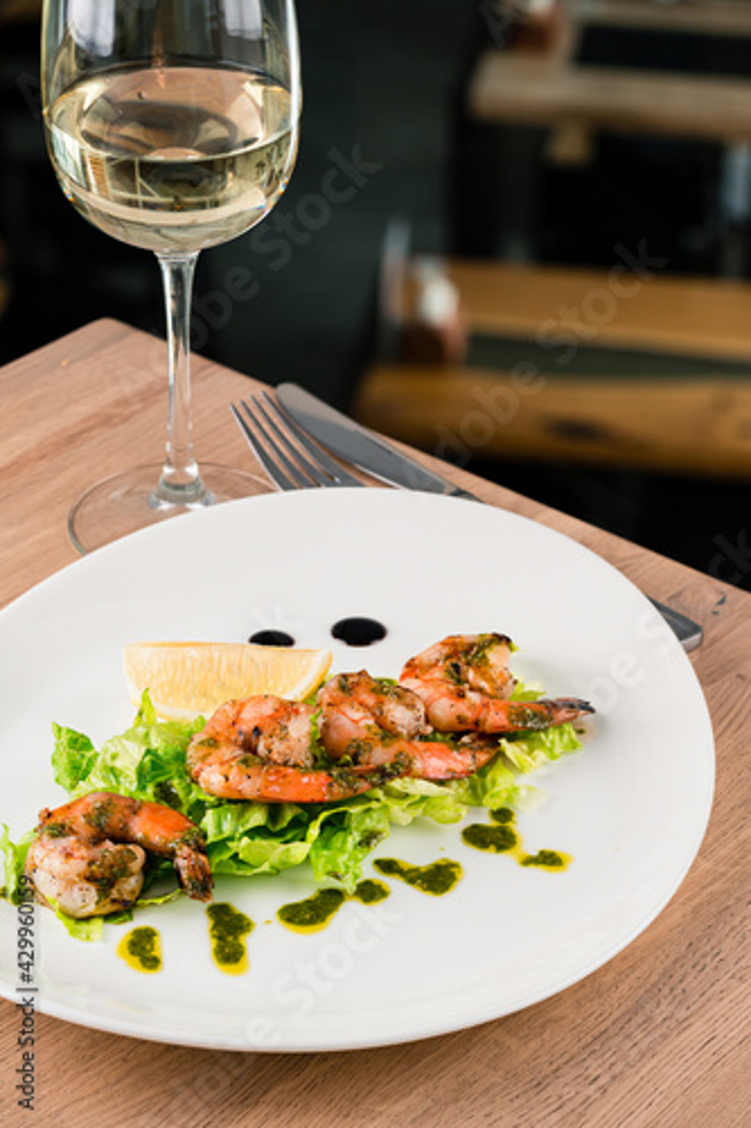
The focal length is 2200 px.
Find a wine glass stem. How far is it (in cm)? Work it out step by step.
Location: (179, 391)
Edges: (177, 256), (181, 504)
Apparent span = sqrt((181 - 177)^2 + (504 - 256)^2) = 248 px
True span: about 9.4 cm
Distance from the camera = focal length * true span / apparent span = 2200 * 9.4 / 248 = 83.4 cm
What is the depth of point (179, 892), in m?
0.645
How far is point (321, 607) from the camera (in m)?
0.757
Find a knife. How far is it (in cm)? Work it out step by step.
Location: (407, 470)
Edges: (280, 398), (700, 641)
Apparent span = sqrt((700 - 280)^2 + (641 - 398)^2) = 485 px
True span: about 19.0 cm
Distance from the camera = focal length * true span / apparent span = 2200 * 19.0 / 485 = 86.2 cm
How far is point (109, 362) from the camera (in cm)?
92.9
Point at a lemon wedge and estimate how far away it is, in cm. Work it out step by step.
Location: (219, 673)
Edges: (127, 677), (328, 668)
Apparent span = sqrt((328 - 127)^2 + (677 - 668)^2) = 201 px
True span: about 6.5 cm
Distance from the camera = focal length * true span / apparent span = 2200 * 6.5 / 201 = 71.1 cm
